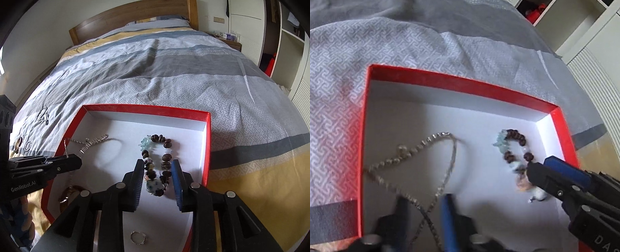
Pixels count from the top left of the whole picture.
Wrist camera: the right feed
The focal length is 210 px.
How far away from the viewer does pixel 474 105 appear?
0.632 feet

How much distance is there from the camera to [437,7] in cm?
29.9

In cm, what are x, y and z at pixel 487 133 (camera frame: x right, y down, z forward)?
(2.2, 0.7, 19.6)

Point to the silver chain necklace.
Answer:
(452, 151)

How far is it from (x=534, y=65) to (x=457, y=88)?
223mm

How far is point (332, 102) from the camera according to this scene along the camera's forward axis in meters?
0.13

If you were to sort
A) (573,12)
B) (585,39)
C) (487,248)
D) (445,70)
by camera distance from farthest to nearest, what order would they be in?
(573,12)
(585,39)
(445,70)
(487,248)

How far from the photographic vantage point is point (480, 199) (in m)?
0.16

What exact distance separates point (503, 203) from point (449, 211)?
3.34 inches

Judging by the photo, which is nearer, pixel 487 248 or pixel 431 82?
pixel 487 248

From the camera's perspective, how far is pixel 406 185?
0.439 ft

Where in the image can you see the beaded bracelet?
(512, 151)

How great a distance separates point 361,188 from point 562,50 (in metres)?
1.81

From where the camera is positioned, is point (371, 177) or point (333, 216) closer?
point (333, 216)

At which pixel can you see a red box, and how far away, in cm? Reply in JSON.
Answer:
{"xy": [462, 80], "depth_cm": 16.3}

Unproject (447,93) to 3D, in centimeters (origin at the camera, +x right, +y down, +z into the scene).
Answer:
(-1.4, -2.7, 17.0)

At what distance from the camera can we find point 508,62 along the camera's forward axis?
11.33 inches

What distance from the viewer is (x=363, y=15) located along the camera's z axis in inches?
7.84

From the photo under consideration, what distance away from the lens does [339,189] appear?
0.347 ft

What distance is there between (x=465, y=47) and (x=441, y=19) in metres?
0.07
